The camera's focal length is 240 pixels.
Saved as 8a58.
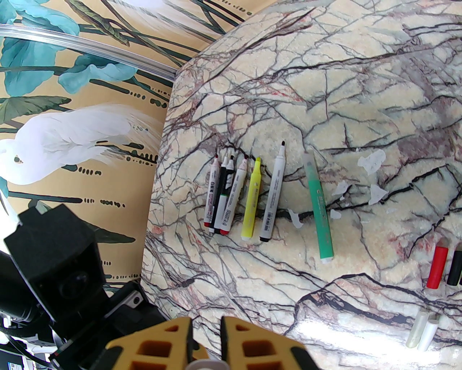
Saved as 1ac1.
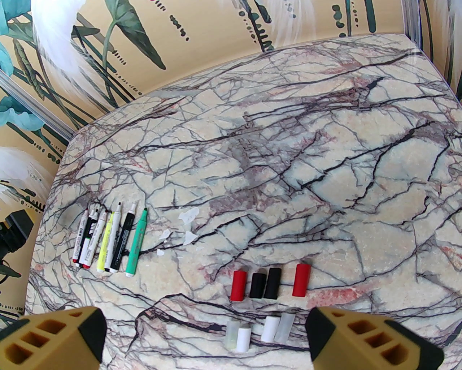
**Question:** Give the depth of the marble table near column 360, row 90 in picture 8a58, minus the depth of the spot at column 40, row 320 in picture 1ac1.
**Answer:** 169 mm

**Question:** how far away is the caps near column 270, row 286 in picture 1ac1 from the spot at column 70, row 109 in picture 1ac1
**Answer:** approximately 843 mm

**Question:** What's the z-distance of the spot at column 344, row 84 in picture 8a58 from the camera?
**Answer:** approximately 252 mm

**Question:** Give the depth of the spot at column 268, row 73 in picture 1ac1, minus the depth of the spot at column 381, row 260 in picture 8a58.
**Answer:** 247 mm

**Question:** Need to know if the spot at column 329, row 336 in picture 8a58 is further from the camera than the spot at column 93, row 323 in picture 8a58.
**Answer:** yes

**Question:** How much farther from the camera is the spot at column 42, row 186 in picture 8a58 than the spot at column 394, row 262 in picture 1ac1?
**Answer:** 378 mm

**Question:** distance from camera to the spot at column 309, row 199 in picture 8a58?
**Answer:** approximately 279 mm

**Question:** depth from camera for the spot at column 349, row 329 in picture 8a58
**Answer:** approximately 191 mm

